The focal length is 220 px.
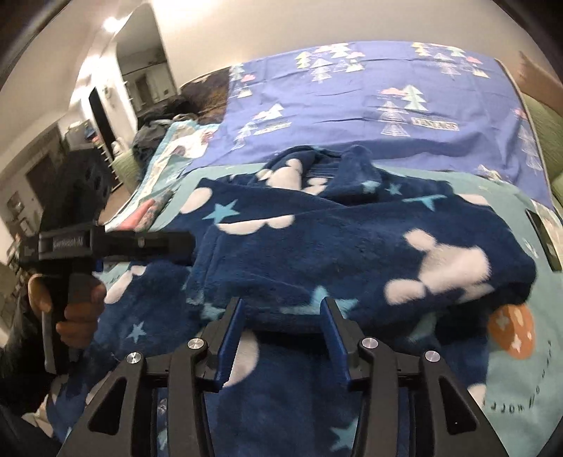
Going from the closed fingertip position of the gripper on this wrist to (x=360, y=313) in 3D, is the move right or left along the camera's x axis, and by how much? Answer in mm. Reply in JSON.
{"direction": "right", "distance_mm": 45}

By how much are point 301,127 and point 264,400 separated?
2.459 feet

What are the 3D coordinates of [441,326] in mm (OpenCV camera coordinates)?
(111, 56, 115)

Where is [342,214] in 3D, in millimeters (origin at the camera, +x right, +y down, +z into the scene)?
(53, -29, 192)

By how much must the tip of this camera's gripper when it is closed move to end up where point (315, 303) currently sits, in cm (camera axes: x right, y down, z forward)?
(1.9, 0.0, 0.5)

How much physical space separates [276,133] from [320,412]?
0.80 metres

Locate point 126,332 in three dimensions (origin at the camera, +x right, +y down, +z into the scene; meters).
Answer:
(-0.158, 0.086, 0.165)

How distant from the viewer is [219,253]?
0.584 ft

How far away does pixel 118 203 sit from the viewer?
2.35 meters

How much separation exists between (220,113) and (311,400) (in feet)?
4.23

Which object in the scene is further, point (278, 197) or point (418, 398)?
point (278, 197)

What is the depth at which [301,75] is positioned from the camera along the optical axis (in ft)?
2.60

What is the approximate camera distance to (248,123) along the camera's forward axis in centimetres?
86.3

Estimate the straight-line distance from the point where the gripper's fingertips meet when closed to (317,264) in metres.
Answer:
0.04

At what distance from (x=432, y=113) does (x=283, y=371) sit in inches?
32.31

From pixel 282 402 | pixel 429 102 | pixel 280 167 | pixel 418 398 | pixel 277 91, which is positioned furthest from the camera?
pixel 277 91

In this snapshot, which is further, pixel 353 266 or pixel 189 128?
pixel 189 128

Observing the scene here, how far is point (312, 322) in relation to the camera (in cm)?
12.9

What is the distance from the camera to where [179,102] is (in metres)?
1.00

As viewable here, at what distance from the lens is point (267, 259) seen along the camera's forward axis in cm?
16.6

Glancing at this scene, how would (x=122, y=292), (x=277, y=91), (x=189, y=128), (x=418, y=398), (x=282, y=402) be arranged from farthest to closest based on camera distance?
(x=189, y=128), (x=277, y=91), (x=122, y=292), (x=282, y=402), (x=418, y=398)

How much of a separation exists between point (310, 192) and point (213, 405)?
0.26 m

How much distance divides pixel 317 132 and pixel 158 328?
666 millimetres

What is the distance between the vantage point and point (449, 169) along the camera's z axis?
1.401 ft

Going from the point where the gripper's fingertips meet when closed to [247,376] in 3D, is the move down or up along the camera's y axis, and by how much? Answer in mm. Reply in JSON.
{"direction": "down", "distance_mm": 50}

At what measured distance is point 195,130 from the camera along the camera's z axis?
1.02 m

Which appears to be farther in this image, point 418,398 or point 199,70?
point 199,70
